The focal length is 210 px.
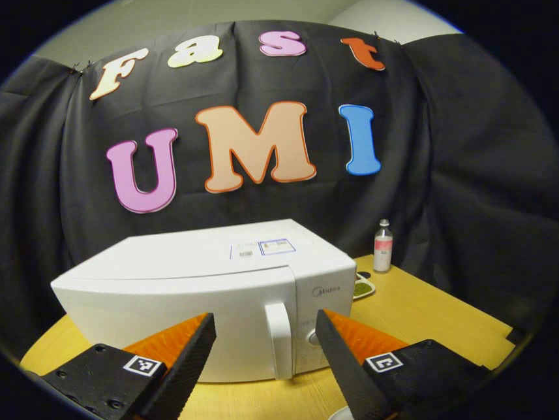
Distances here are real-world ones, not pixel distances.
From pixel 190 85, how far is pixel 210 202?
1.577 ft

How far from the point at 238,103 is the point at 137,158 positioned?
385 millimetres

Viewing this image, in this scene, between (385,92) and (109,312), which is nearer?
(109,312)

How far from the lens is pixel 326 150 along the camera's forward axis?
2.113ft

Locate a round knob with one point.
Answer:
(314, 338)

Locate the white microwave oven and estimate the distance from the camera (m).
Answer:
[209, 296], 0.163 m

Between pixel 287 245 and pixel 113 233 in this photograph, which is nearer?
pixel 287 245

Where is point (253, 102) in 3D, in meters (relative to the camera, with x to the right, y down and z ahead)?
(-0.074, -0.392, 0.586)

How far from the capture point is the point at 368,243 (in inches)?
27.15

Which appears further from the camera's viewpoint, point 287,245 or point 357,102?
point 357,102

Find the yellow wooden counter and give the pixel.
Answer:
[429,309]

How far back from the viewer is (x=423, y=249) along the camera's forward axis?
722 mm

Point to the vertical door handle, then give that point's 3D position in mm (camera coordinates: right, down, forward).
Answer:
(278, 339), at (3, 140, 165)

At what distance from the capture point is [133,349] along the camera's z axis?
0.065m

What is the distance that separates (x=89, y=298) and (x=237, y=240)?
0.743 ft

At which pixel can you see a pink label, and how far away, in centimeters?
(382, 245), 54.2 centimeters

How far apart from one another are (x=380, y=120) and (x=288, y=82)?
37.8 cm

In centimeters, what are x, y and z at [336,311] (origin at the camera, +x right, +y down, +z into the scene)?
(6.3, 11.9, 18.9)

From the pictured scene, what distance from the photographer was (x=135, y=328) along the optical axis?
0.500ft

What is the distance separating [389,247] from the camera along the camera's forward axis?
540 millimetres

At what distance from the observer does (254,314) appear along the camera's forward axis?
17.5 centimetres

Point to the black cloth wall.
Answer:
(462, 179)

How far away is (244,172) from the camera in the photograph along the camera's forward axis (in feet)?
1.965
